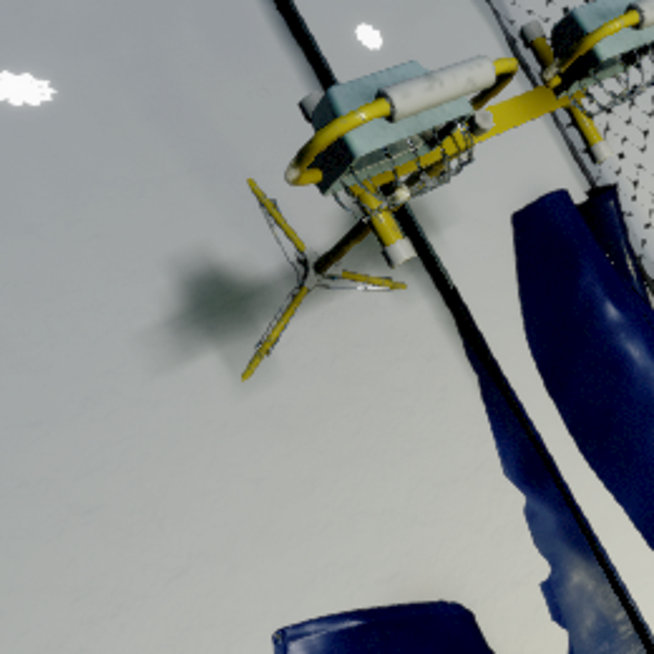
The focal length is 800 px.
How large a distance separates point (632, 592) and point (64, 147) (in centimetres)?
284

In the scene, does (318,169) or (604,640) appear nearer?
(318,169)

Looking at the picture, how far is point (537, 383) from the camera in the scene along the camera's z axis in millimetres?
3404

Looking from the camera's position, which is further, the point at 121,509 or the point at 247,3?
the point at 247,3

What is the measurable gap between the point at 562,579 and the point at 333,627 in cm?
100

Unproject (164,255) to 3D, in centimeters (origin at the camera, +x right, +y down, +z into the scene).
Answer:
(-57, -28, 320)

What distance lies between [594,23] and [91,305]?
200cm

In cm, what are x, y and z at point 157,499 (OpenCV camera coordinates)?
(-53, 56, 301)

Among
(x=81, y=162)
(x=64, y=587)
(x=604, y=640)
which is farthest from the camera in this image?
(x=604, y=640)

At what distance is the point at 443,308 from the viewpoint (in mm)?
3506

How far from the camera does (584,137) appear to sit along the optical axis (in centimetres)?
217

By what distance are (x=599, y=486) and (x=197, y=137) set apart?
221 centimetres

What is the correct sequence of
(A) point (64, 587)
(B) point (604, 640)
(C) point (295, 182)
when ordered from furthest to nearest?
1. (B) point (604, 640)
2. (A) point (64, 587)
3. (C) point (295, 182)

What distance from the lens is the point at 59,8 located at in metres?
3.28

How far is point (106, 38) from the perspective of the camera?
3.31 meters

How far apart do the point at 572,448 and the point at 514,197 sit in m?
1.15

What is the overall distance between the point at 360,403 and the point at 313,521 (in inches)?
18.5

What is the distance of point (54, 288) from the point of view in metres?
3.06

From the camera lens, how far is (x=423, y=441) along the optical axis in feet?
11.0

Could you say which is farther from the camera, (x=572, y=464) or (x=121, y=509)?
(x=572, y=464)

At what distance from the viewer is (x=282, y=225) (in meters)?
3.28

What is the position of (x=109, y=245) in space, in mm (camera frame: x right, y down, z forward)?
(-746, -313, 3146)

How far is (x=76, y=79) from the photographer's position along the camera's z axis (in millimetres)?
3237
